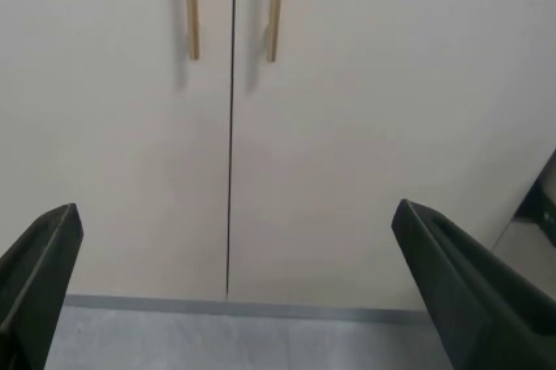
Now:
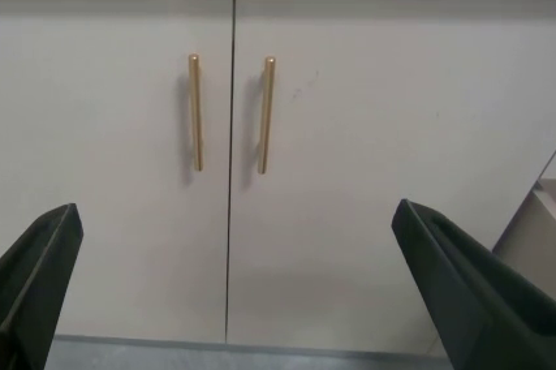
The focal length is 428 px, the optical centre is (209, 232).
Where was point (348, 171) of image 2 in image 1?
[373, 67]
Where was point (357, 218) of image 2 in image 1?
[381, 134]
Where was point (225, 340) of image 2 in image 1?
[226, 299]
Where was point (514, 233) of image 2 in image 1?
out of view
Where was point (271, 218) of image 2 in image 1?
[280, 135]
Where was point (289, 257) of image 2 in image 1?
[300, 188]
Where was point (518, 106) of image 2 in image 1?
out of view
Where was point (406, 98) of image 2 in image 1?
out of view
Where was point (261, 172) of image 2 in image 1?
[270, 61]
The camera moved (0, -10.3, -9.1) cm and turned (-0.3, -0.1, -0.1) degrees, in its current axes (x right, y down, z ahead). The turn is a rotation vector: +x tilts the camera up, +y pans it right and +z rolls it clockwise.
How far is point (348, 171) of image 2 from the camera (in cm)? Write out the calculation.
Match in image 1: (373, 67)
Lens distortion: small
Corrected for the turn = (373, 67) rotated by (0.3, 0.1, 0.1) degrees = (374, 65)
Parallax in y = 65 − 171 = -106 px
Pixels from centre = 65 − 232 = -167 px
Depth = (focal length × move down − pixels from centre × move ahead) / parallax = (428 × (-10.3) − (-167) × (-9.1)) / (-106) = (-4408.4 − 1519.7) / (-106) = -5928.1 / (-106) = 55.9 cm
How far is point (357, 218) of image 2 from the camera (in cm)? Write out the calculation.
Match in image 1: (381, 134)
Lens distortion: small
Corrected for the turn = (381, 134) rotated by (0.3, 0.1, 0.1) degrees = (382, 132)
Parallax in y = 132 − 218 = -86 px
Pixels from centre = 132 − 232 = -100 px
Depth = (focal length × move down − pixels from centre × move ahead) / parallax = (428 × (-10.3) − (-100) × (-9.1)) / (-86) = (-4408.4 − 910) / (-86) = -5318.4 / (-86) = 61.8 cm
